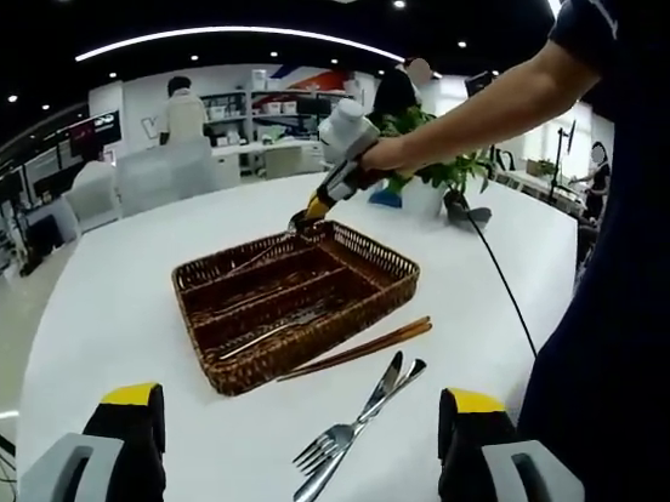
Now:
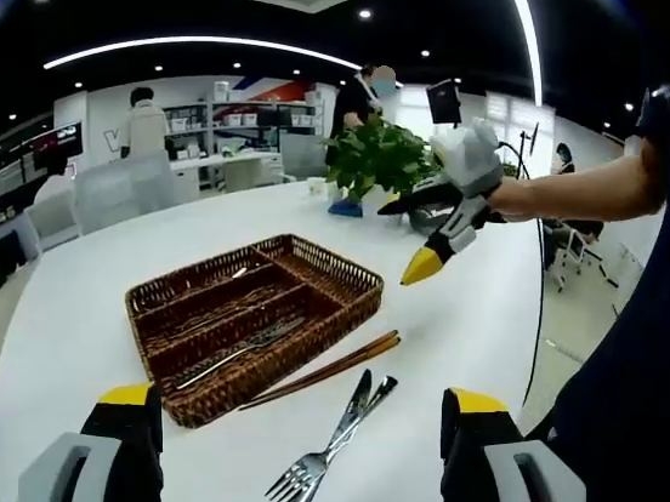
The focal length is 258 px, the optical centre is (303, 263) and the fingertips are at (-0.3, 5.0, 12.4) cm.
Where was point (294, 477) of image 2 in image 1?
[323, 444]
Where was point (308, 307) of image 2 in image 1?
[347, 289]
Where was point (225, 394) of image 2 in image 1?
[265, 365]
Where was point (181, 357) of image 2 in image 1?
[225, 329]
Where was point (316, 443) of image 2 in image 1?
[346, 415]
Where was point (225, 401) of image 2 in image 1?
[264, 372]
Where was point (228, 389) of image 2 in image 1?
[269, 360]
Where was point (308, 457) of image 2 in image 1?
[337, 428]
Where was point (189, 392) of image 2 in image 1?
[231, 362]
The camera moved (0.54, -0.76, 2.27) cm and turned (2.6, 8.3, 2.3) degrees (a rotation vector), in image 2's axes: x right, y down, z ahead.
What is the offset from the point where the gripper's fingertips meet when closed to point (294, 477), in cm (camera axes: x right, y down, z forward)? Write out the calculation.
Same point in image 1: (323, 444)
Lens distortion: too large to triangulate
Depth by eye ≈ 17.3 cm
Right of the camera ≈ -0.8 cm
Down from the camera ≈ 19.3 cm
Offset = (right, down, depth) - fingertips = (-0.8, 19.3, 17.3) - (-0.3, 5.0, 12.4) = (-0.5, 14.3, 4.9) cm
If I closed now, would that point be between the fingertips? no
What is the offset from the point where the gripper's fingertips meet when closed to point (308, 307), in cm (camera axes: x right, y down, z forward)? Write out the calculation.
Same point in image 1: (347, 289)
Lens distortion: small
Corrected for the turn = (347, 289) rotated by (-2.6, -8.3, -2.3) degrees = (311, 299)
Shift in y = 299 - 307 = -8 px, too small to triangulate
Depth by eye ≈ 39.2 cm
Right of the camera = (x - centre x) · depth / focal length = (308 - 303) · 39.2 / 258 = 0.8 cm
Down from the camera = (y - centre y) · depth / focal length = (307 - 263) · 39.2 / 258 = 6.7 cm
Offset = (right, down, depth) - fingertips = (0.8, 6.7, 39.2) - (-0.3, 5.0, 12.4) = (1.1, 1.7, 26.8) cm
If I closed now, would that point be between the fingertips? no
